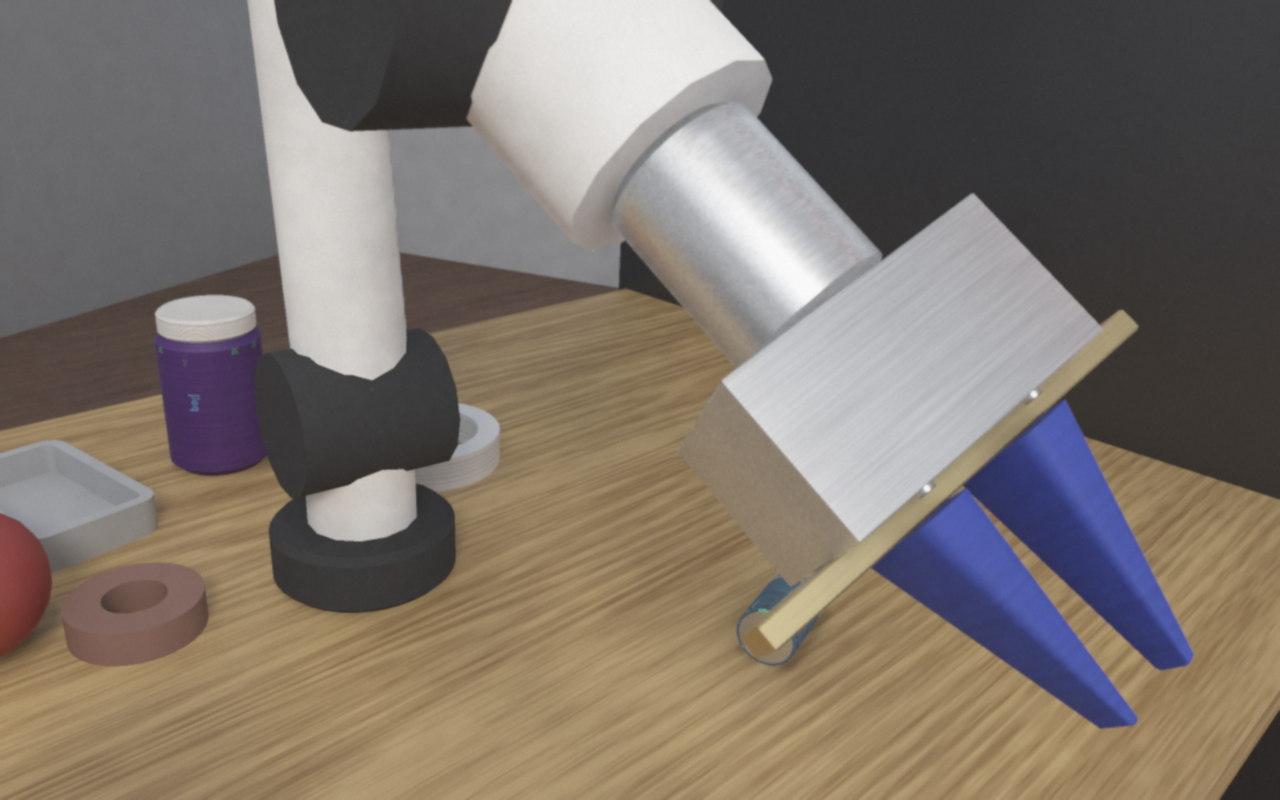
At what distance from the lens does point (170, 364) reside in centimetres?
67.7

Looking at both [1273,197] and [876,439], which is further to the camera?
[1273,197]

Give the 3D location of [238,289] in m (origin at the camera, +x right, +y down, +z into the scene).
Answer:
(-1.541, -0.424, 3.964)

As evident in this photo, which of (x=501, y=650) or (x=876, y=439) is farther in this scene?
(x=501, y=650)

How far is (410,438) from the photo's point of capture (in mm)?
555

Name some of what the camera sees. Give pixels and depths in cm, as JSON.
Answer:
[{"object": "tray", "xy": [70, 494], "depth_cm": 67.0}]

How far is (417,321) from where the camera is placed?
370.4 cm

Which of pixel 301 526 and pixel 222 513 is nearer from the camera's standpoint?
pixel 301 526

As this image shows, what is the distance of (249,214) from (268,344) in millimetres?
1109

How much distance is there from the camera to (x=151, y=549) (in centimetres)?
61.8

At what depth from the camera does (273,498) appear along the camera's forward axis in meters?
0.685

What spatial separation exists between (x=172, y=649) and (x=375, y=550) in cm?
11.1

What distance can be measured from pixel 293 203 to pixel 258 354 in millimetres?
219

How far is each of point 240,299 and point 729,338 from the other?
0.573 metres

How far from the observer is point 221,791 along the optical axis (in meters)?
0.441

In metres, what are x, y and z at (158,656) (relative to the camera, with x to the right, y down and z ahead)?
(-0.243, 0.130, 0.522)

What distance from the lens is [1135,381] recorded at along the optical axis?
80.8cm

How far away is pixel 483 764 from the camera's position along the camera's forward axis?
463mm
